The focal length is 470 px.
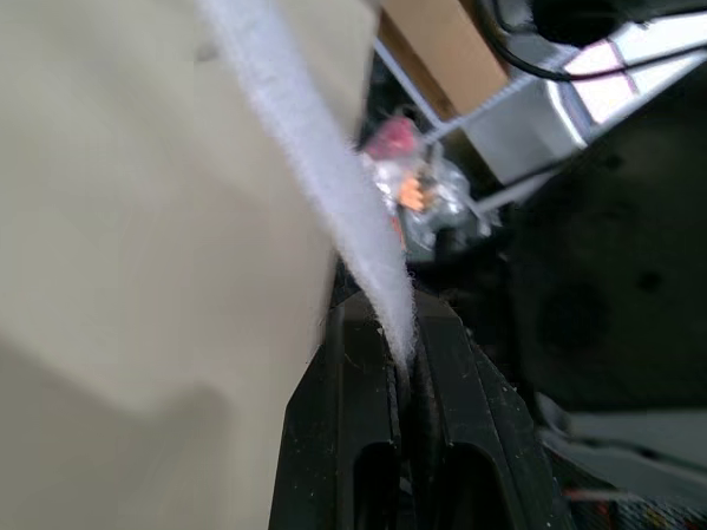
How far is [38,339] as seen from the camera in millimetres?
86

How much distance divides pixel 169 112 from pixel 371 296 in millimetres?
93

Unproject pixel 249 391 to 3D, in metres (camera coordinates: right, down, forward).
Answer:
(-0.026, 0.032, 0.117)

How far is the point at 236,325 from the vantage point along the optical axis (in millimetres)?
122

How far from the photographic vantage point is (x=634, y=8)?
26.9 cm

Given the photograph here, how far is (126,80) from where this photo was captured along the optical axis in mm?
124

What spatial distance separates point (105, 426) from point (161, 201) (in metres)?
0.06

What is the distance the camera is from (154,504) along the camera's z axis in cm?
9.0

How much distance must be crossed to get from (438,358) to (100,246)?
0.259 feet

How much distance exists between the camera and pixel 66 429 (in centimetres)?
8.4

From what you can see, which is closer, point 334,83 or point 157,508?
point 157,508

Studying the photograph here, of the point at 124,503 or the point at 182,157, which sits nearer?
the point at 124,503

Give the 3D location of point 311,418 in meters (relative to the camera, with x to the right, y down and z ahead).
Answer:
(-0.006, 0.021, 0.062)

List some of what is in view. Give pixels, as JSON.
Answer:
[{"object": "long white strap", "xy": [342, 198]}]

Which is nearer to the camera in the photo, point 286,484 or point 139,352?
point 286,484

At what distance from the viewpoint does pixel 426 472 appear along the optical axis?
0.205 ft

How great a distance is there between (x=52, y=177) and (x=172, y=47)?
6.4cm

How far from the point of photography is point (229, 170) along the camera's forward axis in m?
0.14
